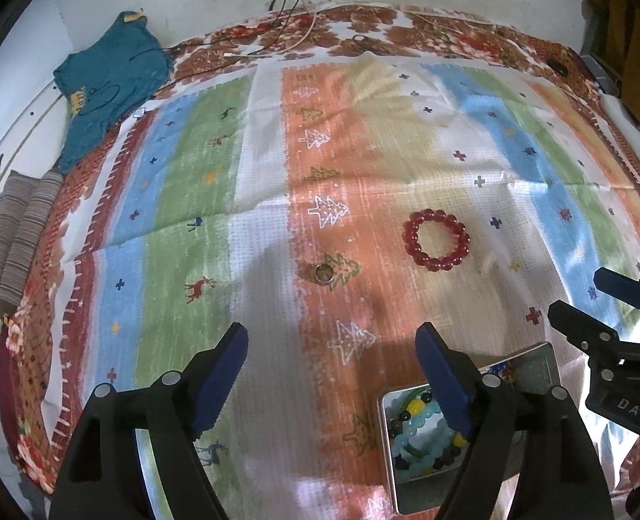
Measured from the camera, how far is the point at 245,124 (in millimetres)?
364

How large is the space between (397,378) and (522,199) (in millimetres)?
268

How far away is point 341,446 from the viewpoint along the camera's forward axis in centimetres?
17.3

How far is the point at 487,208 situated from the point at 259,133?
325 millimetres

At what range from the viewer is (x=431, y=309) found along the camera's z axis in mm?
226

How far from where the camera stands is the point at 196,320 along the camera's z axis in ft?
0.76

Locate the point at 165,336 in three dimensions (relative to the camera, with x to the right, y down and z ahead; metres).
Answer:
(-0.159, 0.078, 0.228)

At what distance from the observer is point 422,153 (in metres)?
0.31

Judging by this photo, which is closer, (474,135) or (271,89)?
(474,135)

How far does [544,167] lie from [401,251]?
295 millimetres

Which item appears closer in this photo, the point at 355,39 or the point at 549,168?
the point at 549,168

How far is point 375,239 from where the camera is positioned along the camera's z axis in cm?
26.3

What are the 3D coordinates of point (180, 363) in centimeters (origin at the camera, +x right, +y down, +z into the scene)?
(-13.4, 9.8, 21.4)

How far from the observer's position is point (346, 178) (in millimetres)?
294

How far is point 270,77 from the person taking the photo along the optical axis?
432 millimetres

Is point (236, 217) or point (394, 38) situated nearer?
point (236, 217)

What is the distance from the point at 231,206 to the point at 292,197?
7.3cm
